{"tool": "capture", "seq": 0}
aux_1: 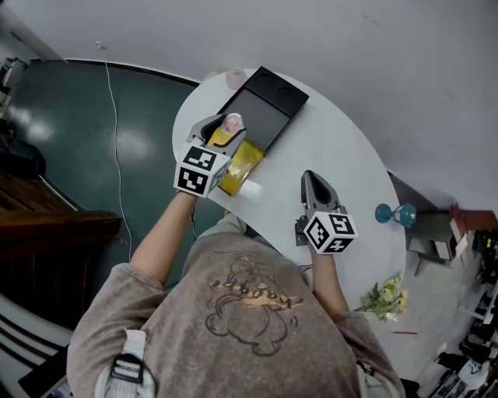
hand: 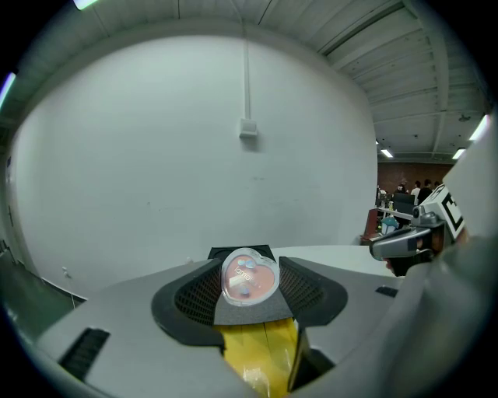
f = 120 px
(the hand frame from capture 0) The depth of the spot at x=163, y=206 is 52.4 cm.
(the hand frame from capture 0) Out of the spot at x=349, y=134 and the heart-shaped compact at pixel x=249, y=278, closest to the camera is the heart-shaped compact at pixel x=249, y=278.
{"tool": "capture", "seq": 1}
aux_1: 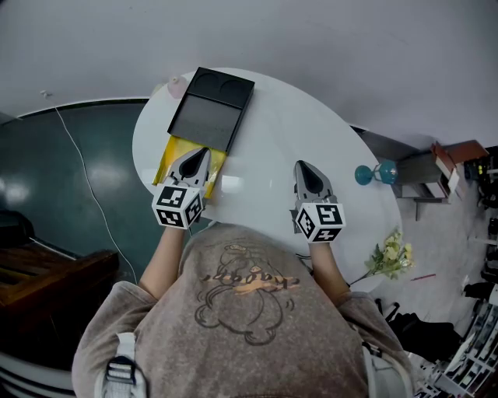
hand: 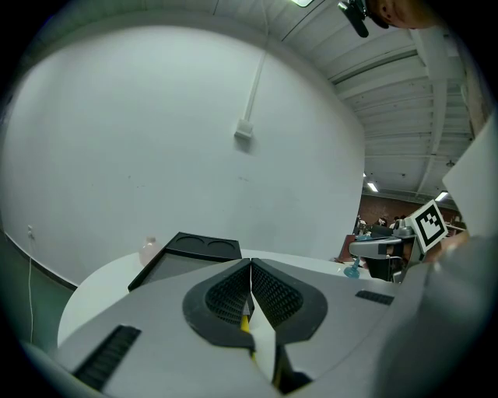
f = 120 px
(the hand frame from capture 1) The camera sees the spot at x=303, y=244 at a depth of 95.5 cm.
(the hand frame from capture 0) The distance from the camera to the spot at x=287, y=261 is 9.7 cm.
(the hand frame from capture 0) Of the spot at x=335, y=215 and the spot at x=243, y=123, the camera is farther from the spot at x=335, y=215.
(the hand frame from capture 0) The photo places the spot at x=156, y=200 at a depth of 51.0 cm.
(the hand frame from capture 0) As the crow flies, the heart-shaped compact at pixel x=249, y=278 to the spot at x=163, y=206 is 61.3 cm.
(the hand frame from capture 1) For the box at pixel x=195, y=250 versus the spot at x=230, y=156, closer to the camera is the box at pixel x=195, y=250.
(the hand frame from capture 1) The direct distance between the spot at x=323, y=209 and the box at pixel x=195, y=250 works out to 111.3 cm.
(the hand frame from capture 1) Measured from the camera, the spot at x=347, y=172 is 115.5 cm away.
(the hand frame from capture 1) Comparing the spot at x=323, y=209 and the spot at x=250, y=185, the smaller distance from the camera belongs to the spot at x=250, y=185.
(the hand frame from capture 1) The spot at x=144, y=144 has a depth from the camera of 43.3 cm.
